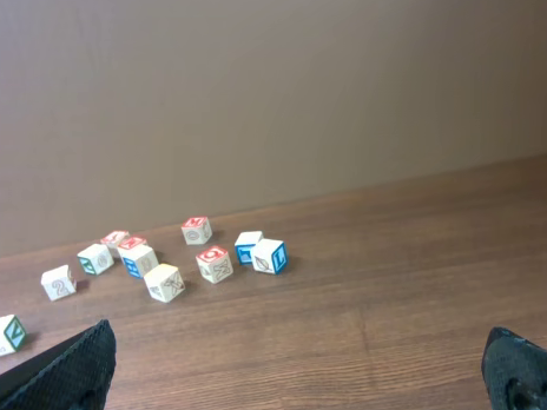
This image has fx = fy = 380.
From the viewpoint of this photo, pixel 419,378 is 28.7 centimeters away.
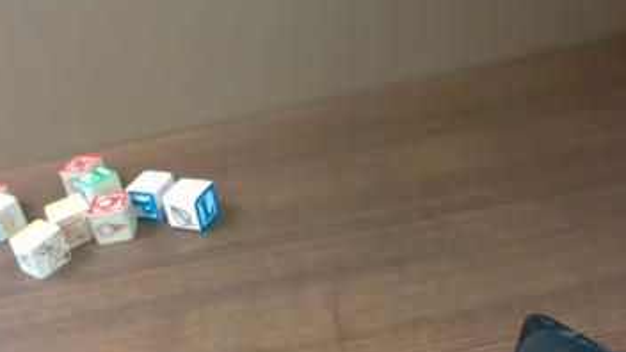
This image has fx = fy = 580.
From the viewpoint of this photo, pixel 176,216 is 45.0 centimeters away.
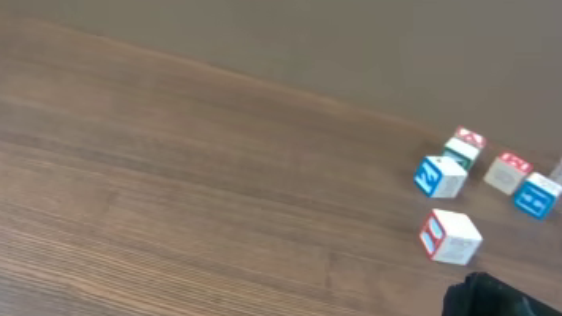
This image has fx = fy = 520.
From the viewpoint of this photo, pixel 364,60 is 61.8 centimeters away.
